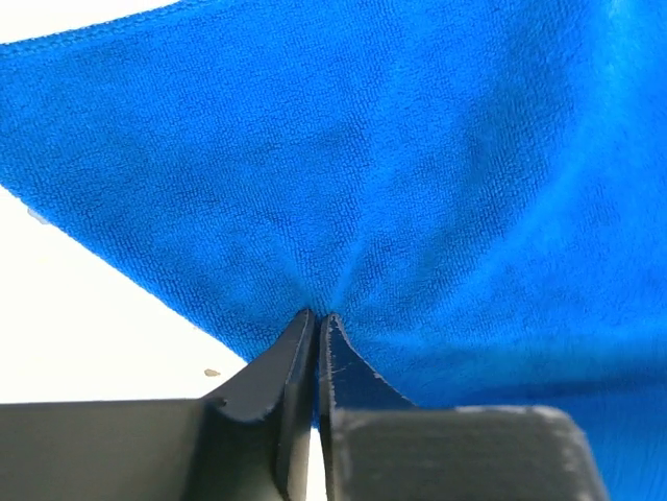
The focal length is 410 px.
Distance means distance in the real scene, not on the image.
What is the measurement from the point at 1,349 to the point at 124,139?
3.69 inches

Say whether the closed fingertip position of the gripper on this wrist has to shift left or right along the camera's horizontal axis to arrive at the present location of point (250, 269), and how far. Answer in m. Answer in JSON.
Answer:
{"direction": "left", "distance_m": 0.023}

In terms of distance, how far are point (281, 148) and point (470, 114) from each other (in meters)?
0.065

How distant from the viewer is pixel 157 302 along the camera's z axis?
5.79 inches

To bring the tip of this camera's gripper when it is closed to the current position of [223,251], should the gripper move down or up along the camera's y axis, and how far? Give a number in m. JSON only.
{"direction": "up", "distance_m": 0.025}

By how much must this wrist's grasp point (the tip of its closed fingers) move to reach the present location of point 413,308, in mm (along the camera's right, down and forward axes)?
(35, -4, 2)

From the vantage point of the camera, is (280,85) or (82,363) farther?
(82,363)

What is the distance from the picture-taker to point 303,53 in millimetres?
125

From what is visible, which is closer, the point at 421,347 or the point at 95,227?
the point at 95,227

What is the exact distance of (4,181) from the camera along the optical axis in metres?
0.121

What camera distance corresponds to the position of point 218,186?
13.3 centimetres

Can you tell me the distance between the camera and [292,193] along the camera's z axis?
0.137 m

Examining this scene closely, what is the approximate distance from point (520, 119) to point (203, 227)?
0.112 meters

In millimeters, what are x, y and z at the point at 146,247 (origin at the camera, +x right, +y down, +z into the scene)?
(-64, -2, 134)

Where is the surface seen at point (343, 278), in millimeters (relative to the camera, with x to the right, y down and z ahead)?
(1, 9, 145)

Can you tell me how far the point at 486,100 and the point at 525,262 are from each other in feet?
0.198

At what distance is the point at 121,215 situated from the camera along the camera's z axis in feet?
0.428

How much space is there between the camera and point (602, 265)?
0.155 metres

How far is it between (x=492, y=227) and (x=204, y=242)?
100 millimetres

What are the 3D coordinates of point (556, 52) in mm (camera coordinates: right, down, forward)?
(69, -64, 128)

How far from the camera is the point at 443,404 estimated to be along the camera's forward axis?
0.531 feet

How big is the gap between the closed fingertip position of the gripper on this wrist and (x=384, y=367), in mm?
33

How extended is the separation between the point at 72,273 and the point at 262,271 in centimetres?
6.7

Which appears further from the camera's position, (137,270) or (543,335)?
(543,335)

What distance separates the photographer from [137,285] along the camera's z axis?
0.145m
